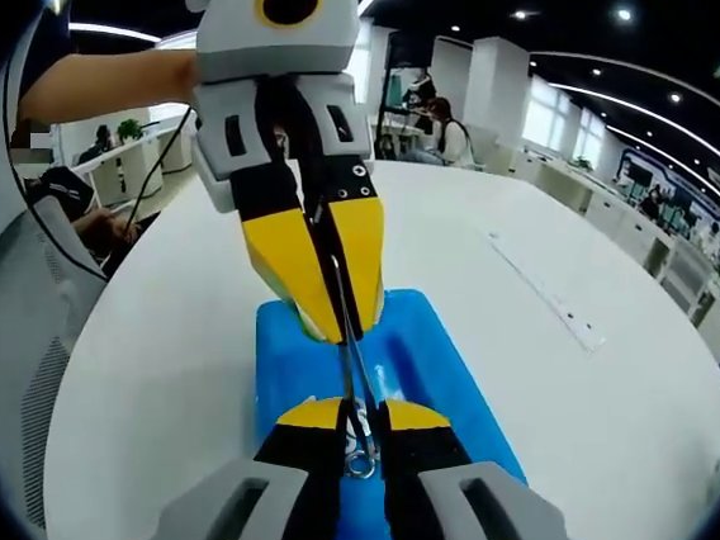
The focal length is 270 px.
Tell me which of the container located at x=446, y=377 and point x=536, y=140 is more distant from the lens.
Point x=536, y=140
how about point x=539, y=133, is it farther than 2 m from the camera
Yes
